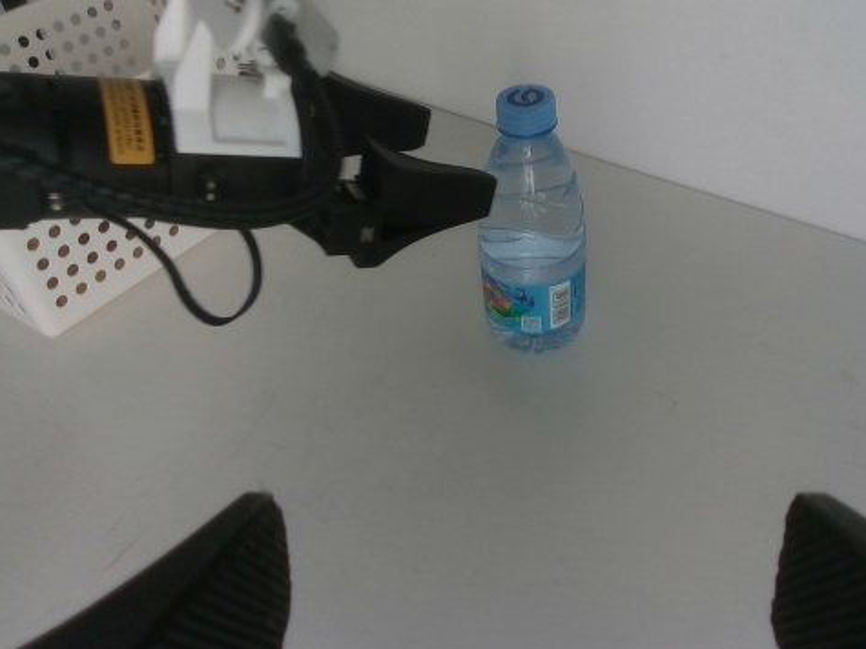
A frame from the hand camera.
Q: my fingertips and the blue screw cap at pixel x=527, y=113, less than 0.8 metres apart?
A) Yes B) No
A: A
